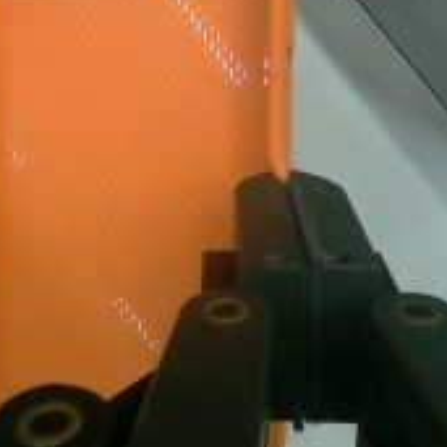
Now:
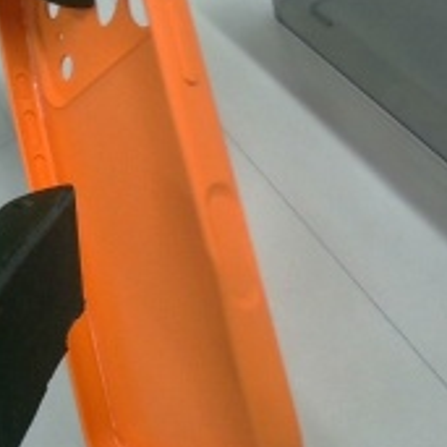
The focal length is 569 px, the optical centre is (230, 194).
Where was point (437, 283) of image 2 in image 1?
[361, 152]
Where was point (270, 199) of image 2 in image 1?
hidden
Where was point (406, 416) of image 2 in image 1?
hidden
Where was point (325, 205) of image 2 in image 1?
hidden
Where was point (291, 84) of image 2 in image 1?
out of view
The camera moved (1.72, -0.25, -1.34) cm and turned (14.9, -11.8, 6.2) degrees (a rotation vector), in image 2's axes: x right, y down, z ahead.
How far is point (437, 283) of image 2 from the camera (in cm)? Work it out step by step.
Same point in image 1: (361, 152)
Lens distortion: small
Without the rotation = (361, 152) rotated by (-14.9, 11.8, -6.2) degrees = (498, 282)
Shift in x = 498 − 437 = 61 px
Pixels from centre = 498 − 230 = 268 px
Depth = (focal length × move right − pixels from centre × move ahead) ÷ shift = (569 × 1.72 − 268 × (-1.34)) ÷ 61 = (978.68 − (-359.12)) ÷ 61 = 1337.8 ÷ 61 = 21.9 cm
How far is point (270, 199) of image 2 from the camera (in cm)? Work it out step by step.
Same point in image 1: hidden, so can't triangulate
Depth by eye ≈ 26.0 cm
